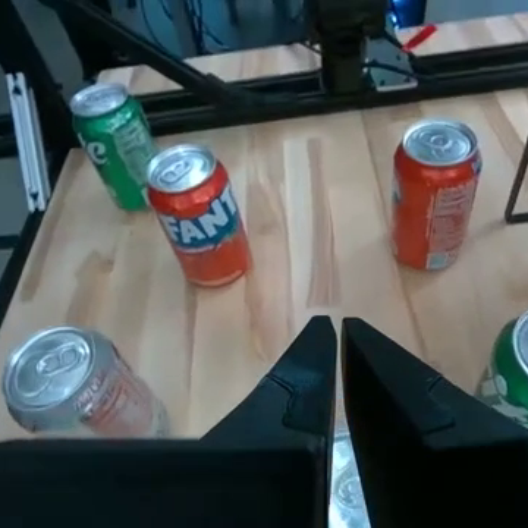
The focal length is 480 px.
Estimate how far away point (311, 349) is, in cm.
8.7
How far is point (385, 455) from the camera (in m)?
0.073
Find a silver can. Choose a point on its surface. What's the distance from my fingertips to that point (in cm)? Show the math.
Where the fingertips would meet: at (346, 341), depth ≈ 10.9 cm
Silver can: at (74, 387), depth ≈ 26.2 cm
Ahead = object depth − fingertip depth = 26.2 − 10.9 = 15.3 cm
Right of the fingertips ≈ -13.6 cm
Down from the fingertips ≈ 5.2 cm
Distance = √(ahead² + right² + down²) = √(15.3² + (-13.6)² + 5.2²) = 21.1 cm
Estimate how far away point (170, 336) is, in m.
0.416
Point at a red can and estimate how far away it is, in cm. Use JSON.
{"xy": [191, 197], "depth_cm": 35.7}
